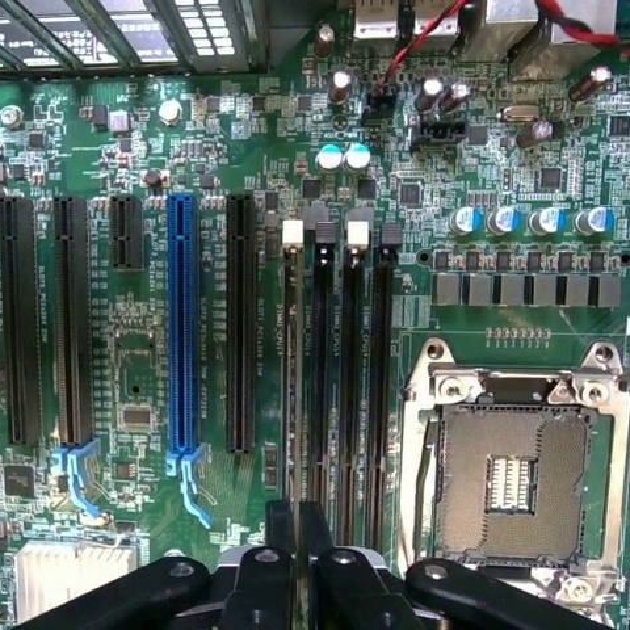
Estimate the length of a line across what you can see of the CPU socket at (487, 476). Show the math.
Real size ≈ 7.8 cm
Edges: (400, 472), (624, 483)
Size in pixels = sqrt((624 - 400)^2 + (483 - 472)^2) = 224 px
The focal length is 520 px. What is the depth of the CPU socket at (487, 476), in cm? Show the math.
Distance from the camera = focal length * real size / size in pixels = 520 * 7.8 / 224 = 18.1 cm
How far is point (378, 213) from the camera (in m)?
0.179
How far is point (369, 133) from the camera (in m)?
0.177
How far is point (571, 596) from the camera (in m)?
0.179
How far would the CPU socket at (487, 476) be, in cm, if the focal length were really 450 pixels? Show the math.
Distance from the camera = focal length * real size / size in pixels = 450 * 7.8 / 224 = 15.7 cm
